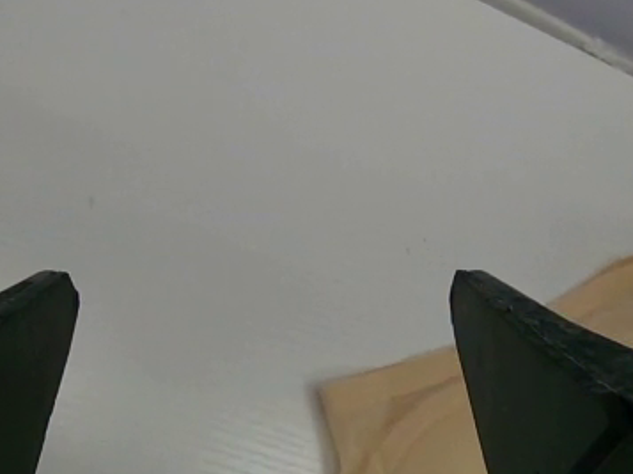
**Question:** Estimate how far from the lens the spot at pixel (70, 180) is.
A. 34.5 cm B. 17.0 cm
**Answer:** A

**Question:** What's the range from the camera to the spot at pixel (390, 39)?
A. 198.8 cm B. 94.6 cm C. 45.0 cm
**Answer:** C

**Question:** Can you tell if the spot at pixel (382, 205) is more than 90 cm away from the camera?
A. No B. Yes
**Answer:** A

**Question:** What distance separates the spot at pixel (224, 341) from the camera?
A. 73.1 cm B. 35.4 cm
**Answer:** B

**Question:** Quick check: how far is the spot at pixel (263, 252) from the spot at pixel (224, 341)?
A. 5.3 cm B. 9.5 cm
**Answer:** A

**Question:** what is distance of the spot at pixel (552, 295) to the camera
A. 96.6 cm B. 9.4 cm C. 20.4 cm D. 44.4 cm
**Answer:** D

